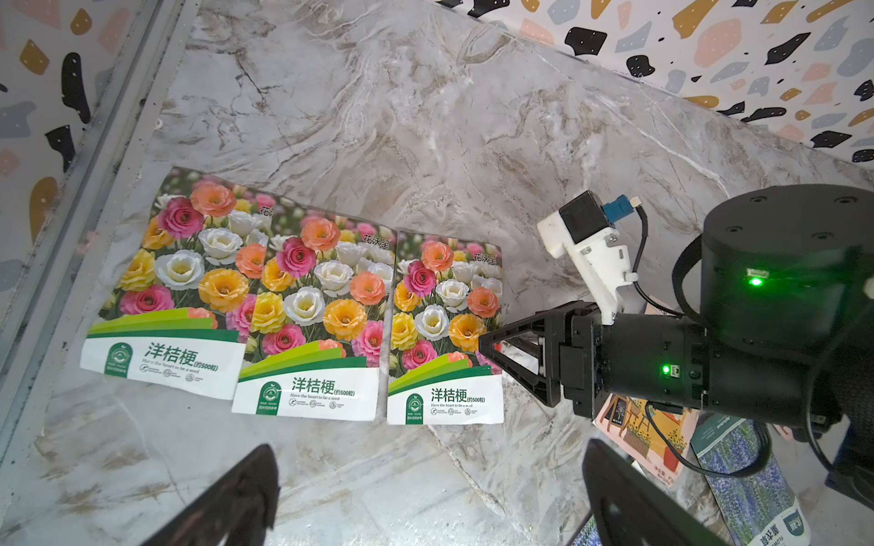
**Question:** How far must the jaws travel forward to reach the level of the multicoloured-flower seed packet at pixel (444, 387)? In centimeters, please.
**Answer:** Still 15.7cm.

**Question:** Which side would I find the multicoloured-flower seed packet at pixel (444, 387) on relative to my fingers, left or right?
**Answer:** That's right.

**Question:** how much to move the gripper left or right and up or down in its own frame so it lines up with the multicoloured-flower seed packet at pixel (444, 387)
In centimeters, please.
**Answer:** Move the gripper 1.2cm right and 12.7cm down.

